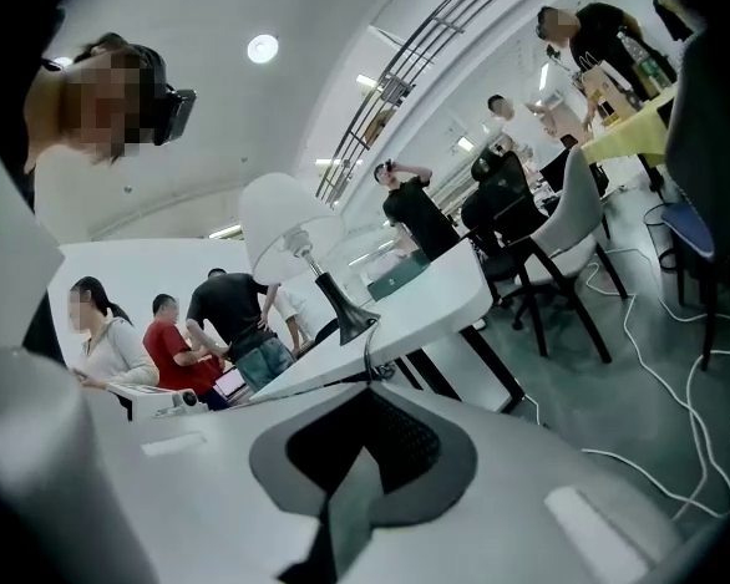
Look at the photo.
> Q: distance between the surface at column 482, row 280 and the surface at column 218, row 376 in m? No need to be exact.
About 2.2 metres.
> How much farther from the viewer is the surface at column 255, row 158 than the surface at column 471, row 156 in m? No need to be exact.
About 0.8 metres.
> Check which of the surface at column 351, row 209 and the surface at column 218, row 376 is farther from the camera.
The surface at column 351, row 209.
> Not the pixel distance, the real one: how far is the surface at column 255, row 158 from the surface at column 248, row 219 in m? No need to be exact.
About 5.3 metres.
